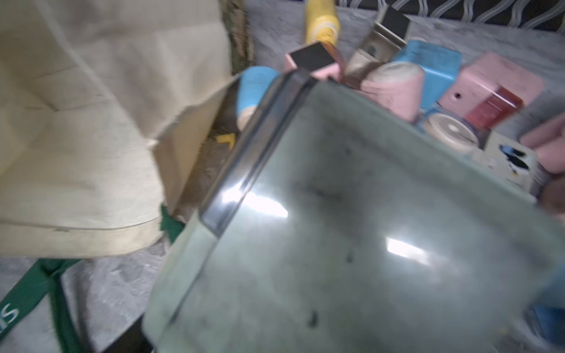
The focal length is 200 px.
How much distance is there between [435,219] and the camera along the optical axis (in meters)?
0.052

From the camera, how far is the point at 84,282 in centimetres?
22.5

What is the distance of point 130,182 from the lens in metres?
0.265

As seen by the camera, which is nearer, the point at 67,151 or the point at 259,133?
the point at 259,133

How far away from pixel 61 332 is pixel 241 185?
11.08 inches

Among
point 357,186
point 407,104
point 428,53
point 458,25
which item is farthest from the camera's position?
point 458,25

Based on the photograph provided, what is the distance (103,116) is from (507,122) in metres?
0.602

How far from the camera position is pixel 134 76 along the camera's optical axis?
5.07 inches

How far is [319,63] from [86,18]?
0.685ft

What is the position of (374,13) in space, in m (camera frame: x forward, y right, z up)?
(0.424, 0.213, 0.322)

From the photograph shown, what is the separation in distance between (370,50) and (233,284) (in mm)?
308

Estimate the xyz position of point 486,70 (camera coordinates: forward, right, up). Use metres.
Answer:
(0.259, 0.277, 0.127)

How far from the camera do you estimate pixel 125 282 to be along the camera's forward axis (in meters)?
0.225

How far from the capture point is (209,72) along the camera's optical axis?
0.187 meters

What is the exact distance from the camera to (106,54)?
0.379 feet

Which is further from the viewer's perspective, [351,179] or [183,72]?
[183,72]

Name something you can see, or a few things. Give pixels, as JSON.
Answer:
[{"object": "pale green pencil sharpener", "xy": [352, 229]}]

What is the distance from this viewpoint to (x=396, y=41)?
25.1 centimetres
